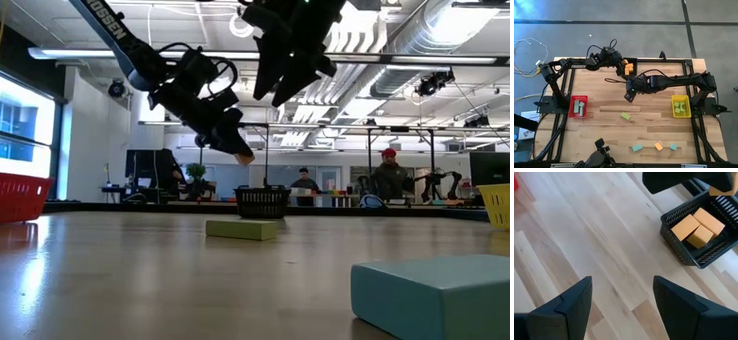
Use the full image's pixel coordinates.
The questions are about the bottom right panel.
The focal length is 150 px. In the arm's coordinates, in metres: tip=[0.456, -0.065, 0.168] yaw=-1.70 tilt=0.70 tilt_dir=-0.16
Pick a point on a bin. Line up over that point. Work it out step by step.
Bin: at (705, 251)
Going straight down, the gripper lands at: (614, 299)
Gap right in the image ≈ 0.187 m
Gap up in the image ≈ 0.094 m
Image right, in the arm's axes = (cos(yaw), sin(yaw)) = (cos(-1.70), sin(-1.70)) = (-0.129, -0.992)
Image up, in the arm's axes = (-sin(yaw), cos(yaw)) = (0.992, -0.129)
Move = gap right * image right + gap up * image up = 0.187 * (-0.129, -0.992) + 0.094 * (0.992, -0.129) = (0.069, -0.198) m
New position = tip + move = (0.456, -0.065) + (0.069, -0.198) = (0.525, -0.263) m
Length of the move = sqrt(0.069^2 + (-0.198)^2) = 0.210 m
Lined up before moving (within 0.02 m)? 0.210 >= 0.02, so no
